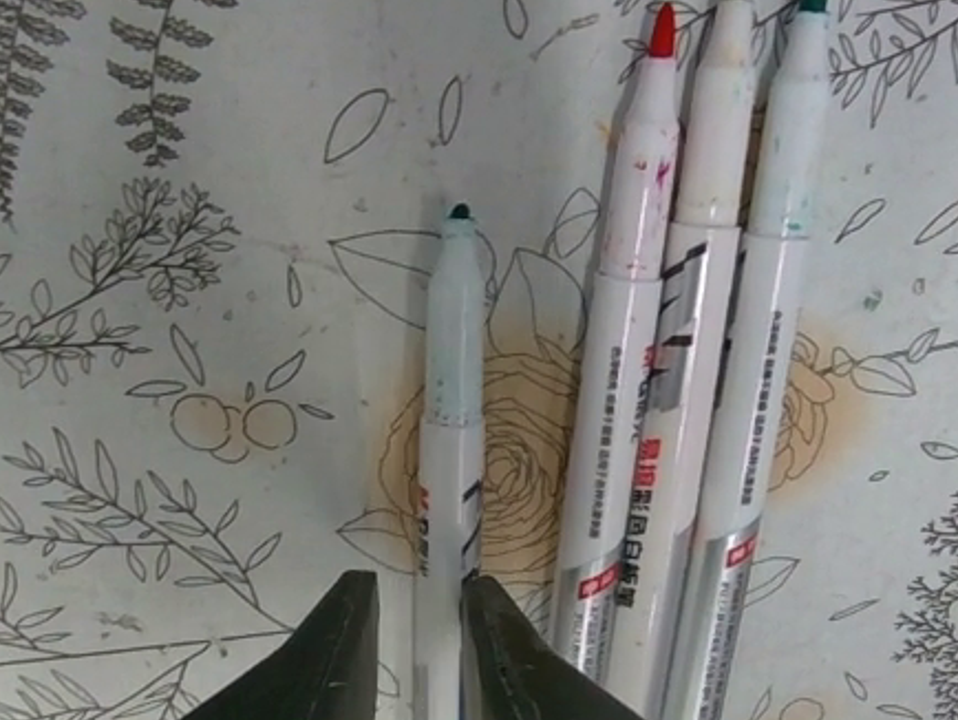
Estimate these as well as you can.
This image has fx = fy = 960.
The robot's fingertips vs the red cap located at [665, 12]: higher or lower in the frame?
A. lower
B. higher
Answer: A. lower
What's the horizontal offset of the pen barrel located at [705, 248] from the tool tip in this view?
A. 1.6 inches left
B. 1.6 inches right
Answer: B. 1.6 inches right
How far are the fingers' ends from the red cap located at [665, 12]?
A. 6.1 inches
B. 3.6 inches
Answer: B. 3.6 inches
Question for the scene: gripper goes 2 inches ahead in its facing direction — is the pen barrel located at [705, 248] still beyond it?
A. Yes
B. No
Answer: B. No
